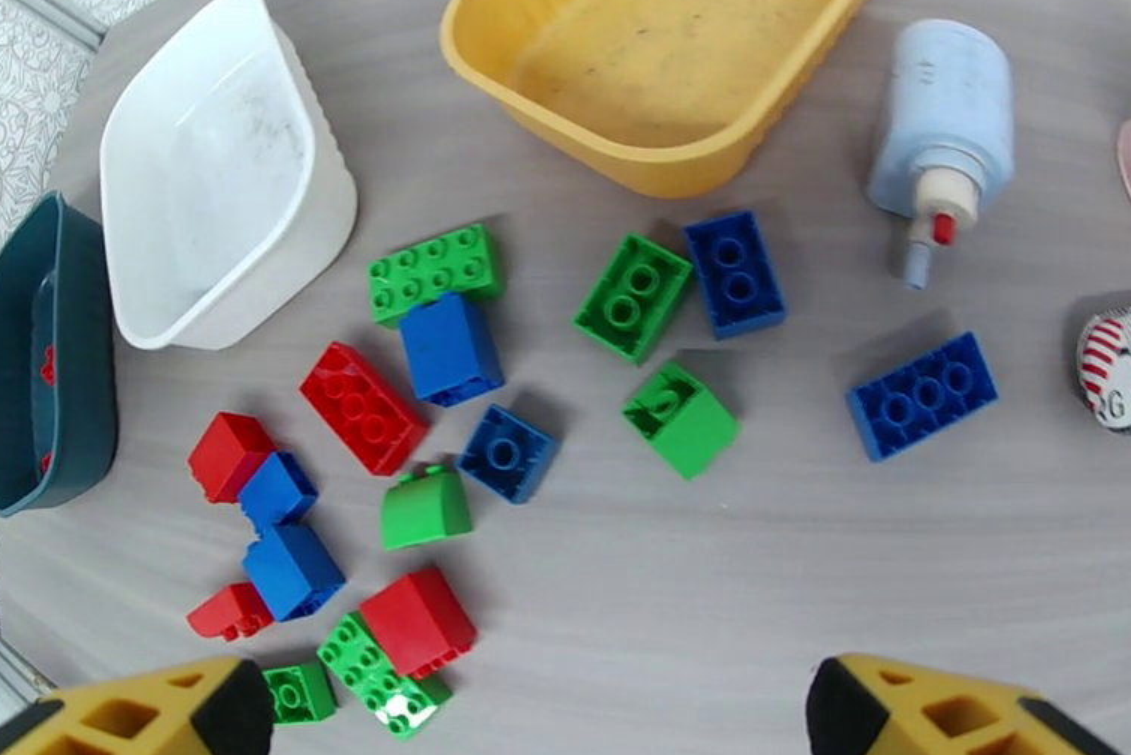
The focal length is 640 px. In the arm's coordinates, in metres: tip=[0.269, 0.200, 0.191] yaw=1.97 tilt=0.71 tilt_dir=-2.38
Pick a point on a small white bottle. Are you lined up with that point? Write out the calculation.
Small white bottle: at (939, 141)
Where the gripper would land if lowered vertically: (683, 578)
Error right in the image ≈ 0.113 m
Error up in the image ≈ 0.152 m
Image right, in the arm's axes = (cos(yaw), sin(yaw)) = (cos(1.97), sin(1.97)) = (-0.389, 0.921)
Image up, in the arm's axes = (-sin(yaw), cos(yaw)) = (-0.921, -0.389)
Move = error right × image right + error up × image up = 0.113 × (-0.389, 0.921) + 0.152 × (-0.921, -0.389) = (-0.184, 0.045) m
New position = tip + move = (0.269, 0.200) + (-0.184, 0.045) = (0.085, 0.245) m
Length of the move = √((-0.184)² + 0.045²) = 0.189 m
Lined up (within 0.02 m)? 0.189 ≥ 0.02, so no
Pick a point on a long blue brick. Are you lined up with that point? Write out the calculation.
Long blue brick: at (923, 395)
Where the gripper would land if lowered vertically: (683, 578)
Error right in the image ≈ 0.108 m
Error up in the image ≈ 0.071 m
Image right, in the arm's axes = (cos(yaw), sin(yaw)) = (cos(1.97), sin(1.97)) = (-0.389, 0.921)
Image up, in the arm's axes = (-sin(yaw), cos(yaw)) = (-0.921, -0.389)
Move = error right × image right + error up × image up = 0.108 × (-0.389, 0.921) + 0.071 × (-0.921, -0.389) = (-0.107, 0.072) m
New position = tip + move = (0.269, 0.200) + (-0.107, 0.072) = (0.162, 0.272) m
Length of the move = √((-0.107)² + 0.072²) = 0.129 m
Lined up (within 0.02 m)? 0.129 ≥ 0.02, so no
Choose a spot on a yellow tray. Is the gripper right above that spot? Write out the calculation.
Yellow tray: at (660, 51)
Where the gripper would land if lowered vertically: (683, 578)
Error right in the image ≈ 0.007 m (measured parallel to the ground, though from here the point appears left of the landing spot)
Error up in the image ≈ 0.259 m
Image right, in the arm's axes = (cos(yaw), sin(yaw)) = (cos(1.97), sin(1.97)) = (-0.389, 0.921)
Image up, in the arm's axes = (-sin(yaw), cos(yaw)) = (-0.921, -0.389)
Move = error right × image right + error up × image up = 0.007 × (-0.389, 0.921) + 0.259 × (-0.921, -0.389) = (-0.241, -0.094) m
New position = tip + move = (0.269, 0.200) + (-0.241, -0.094) = (0.028, 0.106) m
Length of the move = √((-0.241)² + (-0.094)²) = 0.259 m
Lined up (within 0.02 m)? 0.259 ≥ 0.02, so no
